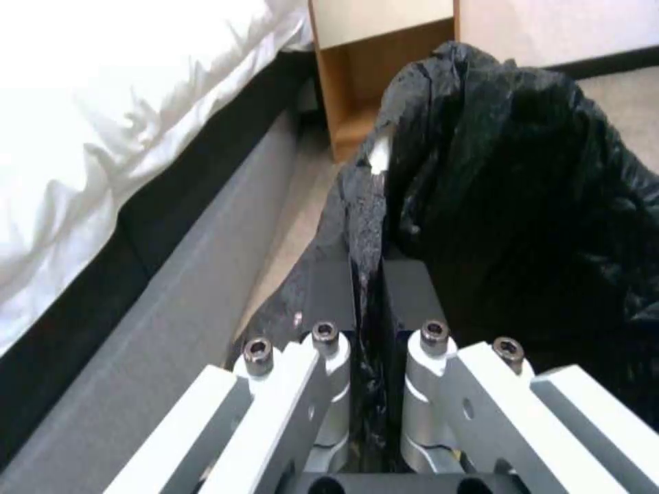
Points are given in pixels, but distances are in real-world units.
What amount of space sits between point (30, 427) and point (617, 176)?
567mm

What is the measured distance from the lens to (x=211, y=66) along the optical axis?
1.930ft

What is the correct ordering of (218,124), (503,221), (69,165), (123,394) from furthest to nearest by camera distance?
1. (218,124)
2. (123,394)
3. (69,165)
4. (503,221)

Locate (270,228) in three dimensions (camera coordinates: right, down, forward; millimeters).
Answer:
(-161, -42, 883)

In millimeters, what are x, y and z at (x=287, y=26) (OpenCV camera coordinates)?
(-107, -409, 821)

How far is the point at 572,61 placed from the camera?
3.599 ft

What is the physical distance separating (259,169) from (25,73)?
1.710 ft

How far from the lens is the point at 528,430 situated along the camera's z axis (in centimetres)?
6.1

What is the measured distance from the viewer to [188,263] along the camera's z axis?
0.59 meters

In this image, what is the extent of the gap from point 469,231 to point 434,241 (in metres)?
0.02

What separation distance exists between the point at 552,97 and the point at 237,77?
607 mm

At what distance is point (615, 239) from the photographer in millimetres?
205

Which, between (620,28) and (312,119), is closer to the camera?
(620,28)

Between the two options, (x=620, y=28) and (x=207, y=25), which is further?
(x=620, y=28)

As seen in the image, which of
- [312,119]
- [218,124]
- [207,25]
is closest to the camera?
[207,25]

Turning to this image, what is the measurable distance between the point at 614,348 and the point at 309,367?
237 millimetres

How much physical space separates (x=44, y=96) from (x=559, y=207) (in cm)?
47.2

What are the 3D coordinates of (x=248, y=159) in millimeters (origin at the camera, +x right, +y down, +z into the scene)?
(-198, -161, 805)

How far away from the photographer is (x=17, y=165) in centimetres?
32.5

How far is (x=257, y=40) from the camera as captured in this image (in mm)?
716

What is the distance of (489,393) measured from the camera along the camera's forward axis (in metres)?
0.07

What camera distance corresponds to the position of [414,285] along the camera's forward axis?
0.350ft

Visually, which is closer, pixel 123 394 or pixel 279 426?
pixel 279 426
